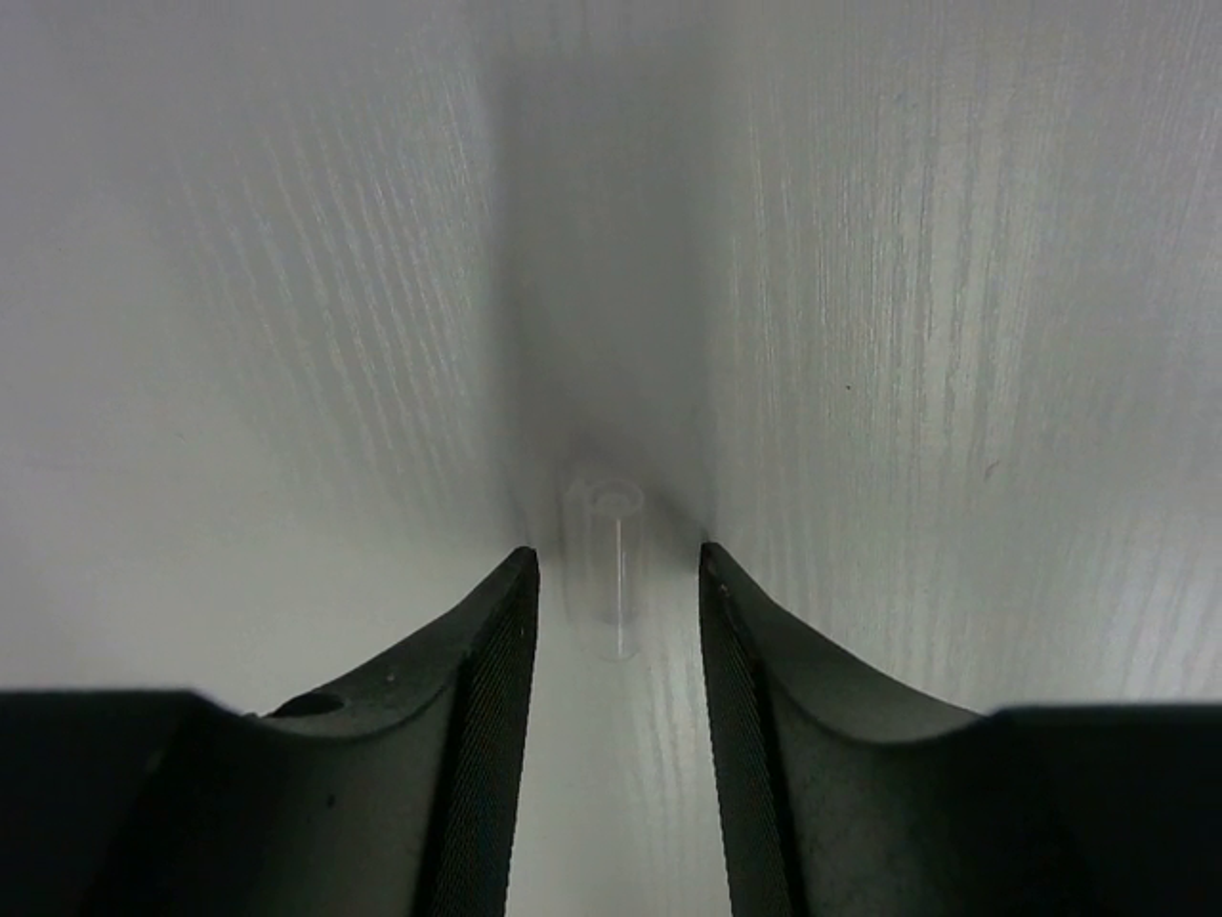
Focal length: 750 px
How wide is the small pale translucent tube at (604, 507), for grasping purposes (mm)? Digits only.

16

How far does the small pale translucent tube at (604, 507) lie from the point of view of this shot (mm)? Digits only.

144

